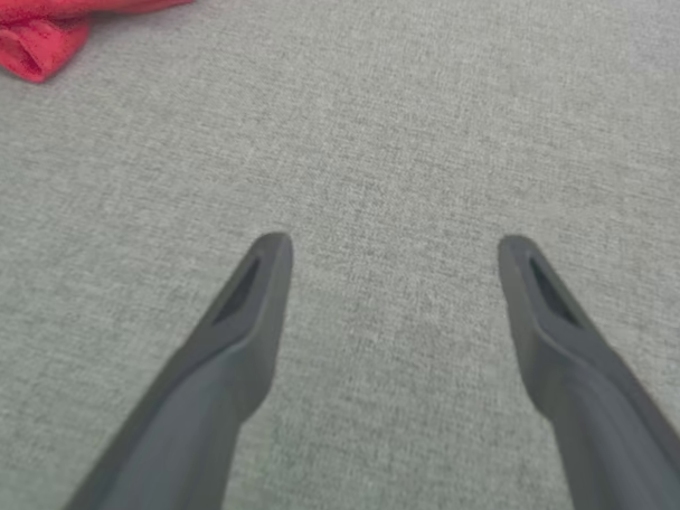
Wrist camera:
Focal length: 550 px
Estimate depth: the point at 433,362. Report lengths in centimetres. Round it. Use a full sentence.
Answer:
Measured from the camera, the point at 433,362 is 14 centimetres away.
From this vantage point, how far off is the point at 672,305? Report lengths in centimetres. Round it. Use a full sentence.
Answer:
Looking through the camera, the point at 672,305 is about 15 centimetres away.
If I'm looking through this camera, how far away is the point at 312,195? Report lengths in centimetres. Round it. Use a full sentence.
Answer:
The distance between the lens and the point at 312,195 is 17 centimetres.
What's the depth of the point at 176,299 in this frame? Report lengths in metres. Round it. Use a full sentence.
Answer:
Seen from the camera, the point at 176,299 lies at a depth of 0.15 metres.
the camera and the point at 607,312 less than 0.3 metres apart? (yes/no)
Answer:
Yes
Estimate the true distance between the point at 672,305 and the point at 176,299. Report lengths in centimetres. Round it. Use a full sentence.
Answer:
From the point at 672,305 to the point at 176,299 it is 14 centimetres.
